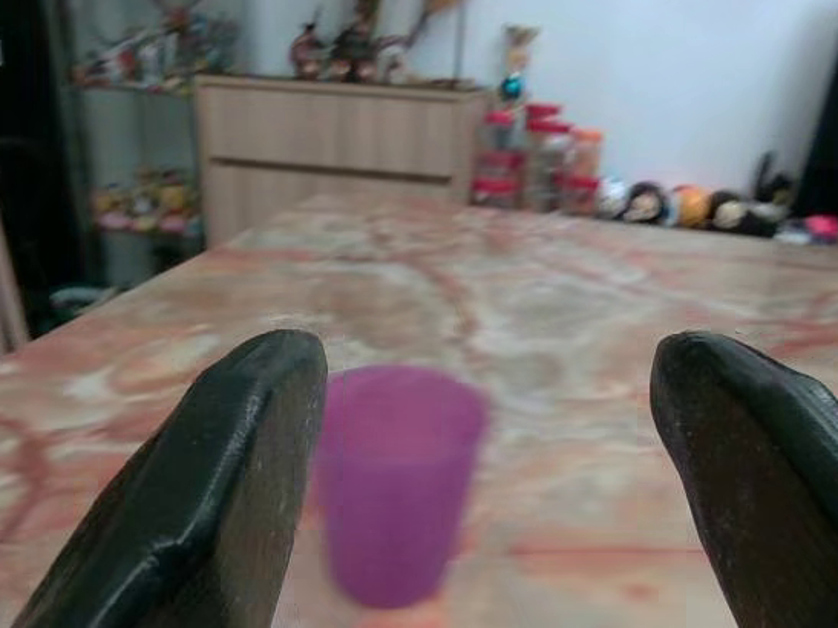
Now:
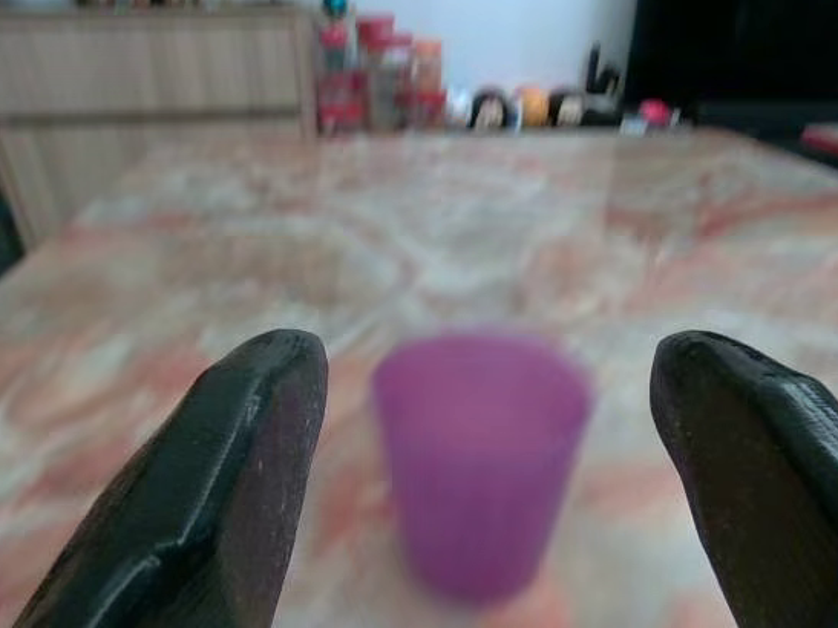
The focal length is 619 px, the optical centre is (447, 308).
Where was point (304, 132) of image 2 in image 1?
[451, 199]
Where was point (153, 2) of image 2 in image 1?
[349, 79]
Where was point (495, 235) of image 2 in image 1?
[566, 313]
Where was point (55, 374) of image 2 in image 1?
[155, 353]
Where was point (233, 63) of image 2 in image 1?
[402, 133]
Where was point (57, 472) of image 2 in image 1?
[122, 421]
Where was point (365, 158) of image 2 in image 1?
[486, 229]
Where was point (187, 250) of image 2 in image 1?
[296, 280]
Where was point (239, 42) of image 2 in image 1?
[410, 116]
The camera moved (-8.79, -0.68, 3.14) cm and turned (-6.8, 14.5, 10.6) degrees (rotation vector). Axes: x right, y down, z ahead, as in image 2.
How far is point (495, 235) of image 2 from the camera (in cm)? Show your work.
Match in image 1: (566, 313)
Lens distortion: small
Without the rotation = (566, 313) rotated by (6.8, -14.5, -10.6) degrees = (401, 232)
Disparity in x = 401 − 495 = -94 px
Pixels from centre = 401 − 447 = -46 px
Depth = (focal length × move right − pixels from centre × move ahead) / disparity = (619 × (-8.79) − (-46) × 3.14) / (-94) = (-5441.01 − (-144.44)) / (-94) = -5296.57 / (-94) = 56.3 cm
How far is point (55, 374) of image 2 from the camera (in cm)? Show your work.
Match in image 1: (155, 353)
Lens distortion: small
Without the rotation = (155, 353) rotated by (6.8, -14.5, -10.6) degrees = (-54, 359)
Disparity in x = -54 − 55 = -109 px
Pixels from centre = -54 − 447 = -501 px
Depth = (focal length × move right − pixels from centre × move ahead) / disparity = (619 × (-8.79) − (-501) × 3.14) / (-109) = (-5441.01 − (-1573.14)) / (-109) = -3867.87 / (-109) = 35.5 cm
